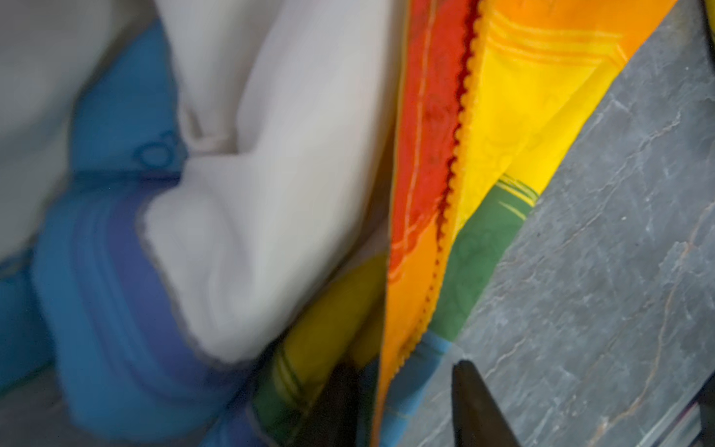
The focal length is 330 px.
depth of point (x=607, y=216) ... 135 mm
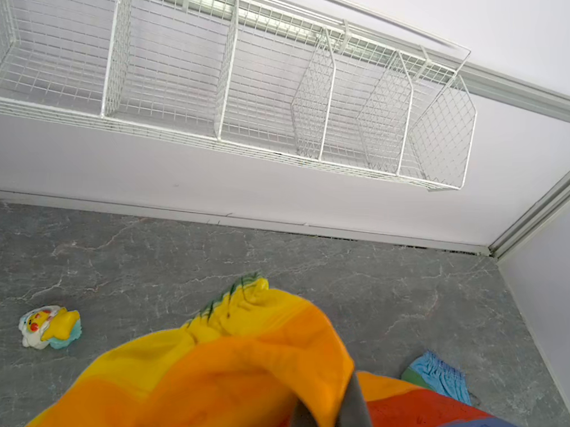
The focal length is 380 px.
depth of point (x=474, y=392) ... 672 mm
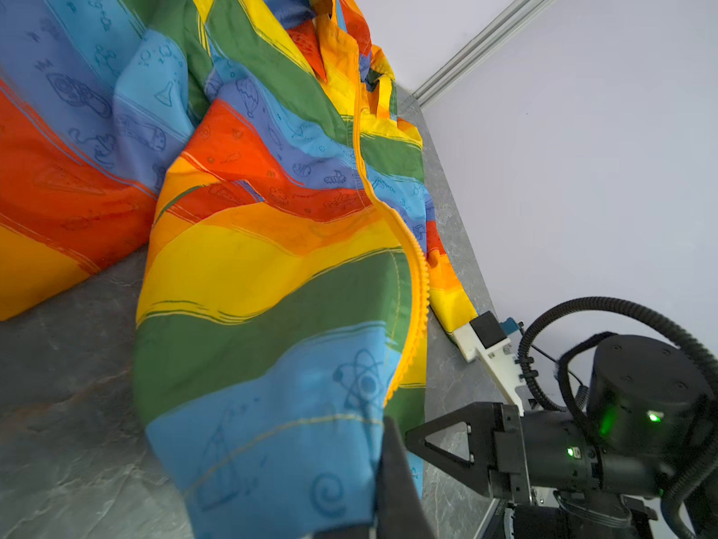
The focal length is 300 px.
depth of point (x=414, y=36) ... 619 mm
